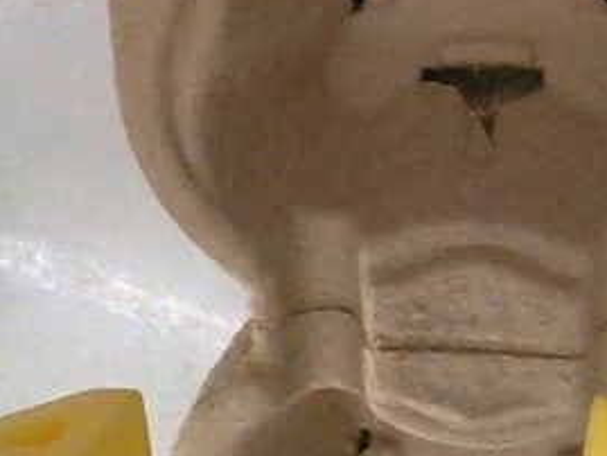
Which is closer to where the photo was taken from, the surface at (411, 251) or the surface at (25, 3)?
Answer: The surface at (411, 251)
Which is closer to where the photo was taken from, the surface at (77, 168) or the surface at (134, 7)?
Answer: The surface at (134, 7)
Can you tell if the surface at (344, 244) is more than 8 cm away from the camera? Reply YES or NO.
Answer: YES
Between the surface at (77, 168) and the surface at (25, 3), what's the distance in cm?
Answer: 4.1 cm
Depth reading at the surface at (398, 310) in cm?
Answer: 13.2 cm
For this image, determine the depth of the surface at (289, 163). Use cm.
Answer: 14.5 cm
